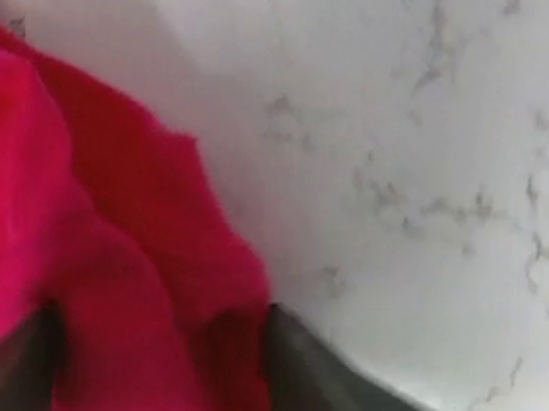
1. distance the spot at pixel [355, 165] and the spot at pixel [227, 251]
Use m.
Around 0.028 m.
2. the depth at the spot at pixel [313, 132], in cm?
Around 14.0 cm.
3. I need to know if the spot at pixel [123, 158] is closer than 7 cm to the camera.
Nope.
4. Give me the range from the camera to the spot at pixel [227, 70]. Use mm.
Around 140 mm.
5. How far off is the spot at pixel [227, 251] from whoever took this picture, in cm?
Around 14.4 cm.
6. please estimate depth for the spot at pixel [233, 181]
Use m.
Around 0.146 m.
